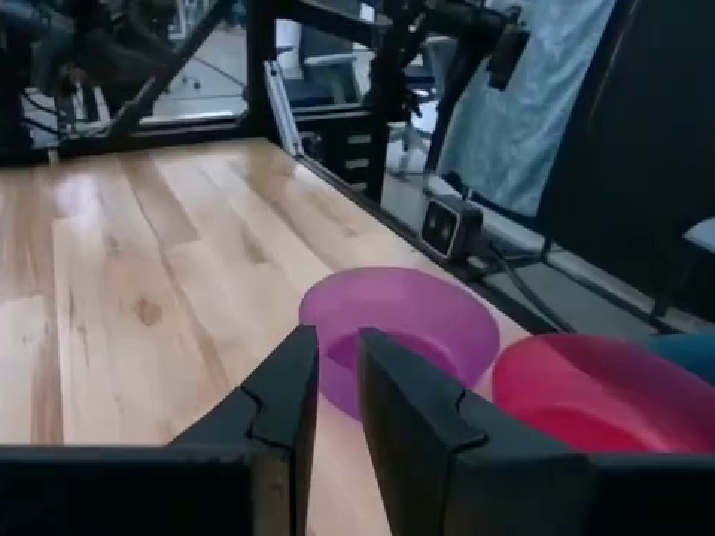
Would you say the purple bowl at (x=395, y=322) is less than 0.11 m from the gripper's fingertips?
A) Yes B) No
B)
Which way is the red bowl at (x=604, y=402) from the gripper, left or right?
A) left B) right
B)
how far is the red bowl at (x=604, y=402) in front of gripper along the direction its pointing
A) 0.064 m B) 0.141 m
B)
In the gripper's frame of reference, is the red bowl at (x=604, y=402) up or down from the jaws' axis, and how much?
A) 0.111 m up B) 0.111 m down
B)
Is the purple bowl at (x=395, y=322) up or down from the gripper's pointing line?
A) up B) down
B)
